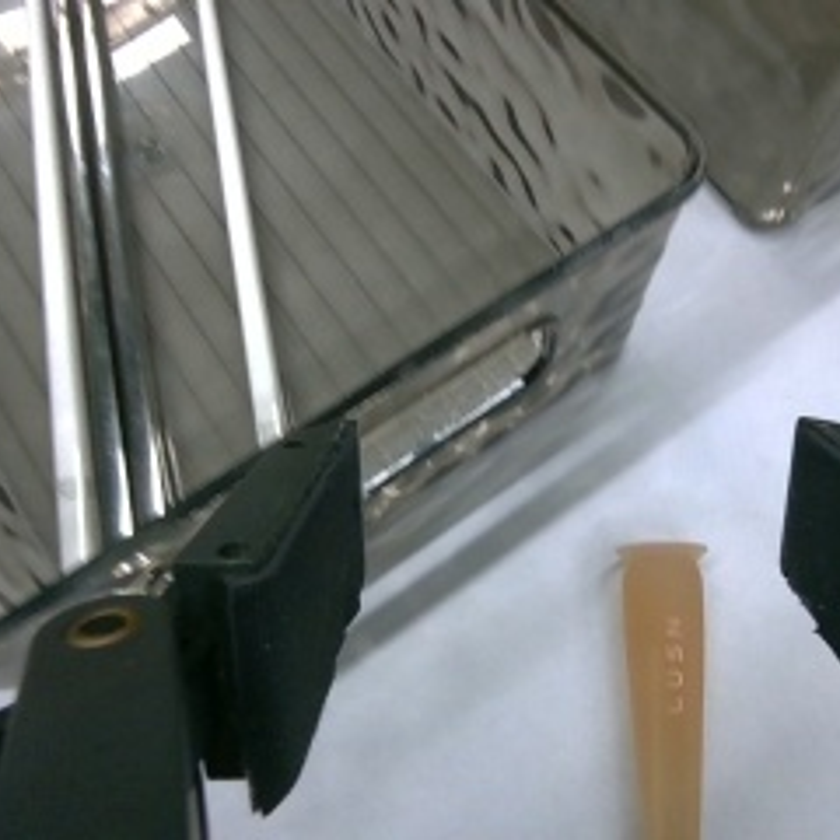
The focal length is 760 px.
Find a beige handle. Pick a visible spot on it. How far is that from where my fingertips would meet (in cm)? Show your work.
Where the fingertips would meet: at (582, 470), depth ≈ 11.4 cm
Beige handle: at (663, 582), depth ≈ 17.2 cm
Forward = object depth - fingertip depth = 17.2 - 11.4 = 5.8 cm
Right of the fingertips ≈ 2.3 cm
Down from the fingertips ≈ 2.9 cm
Straight-line distance = √(forward² + right² + down²) = √(5.8² + 2.3² + 2.9²) = 6.9 cm
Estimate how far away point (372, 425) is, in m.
0.12
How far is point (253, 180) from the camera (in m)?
0.21
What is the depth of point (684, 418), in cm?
19.5
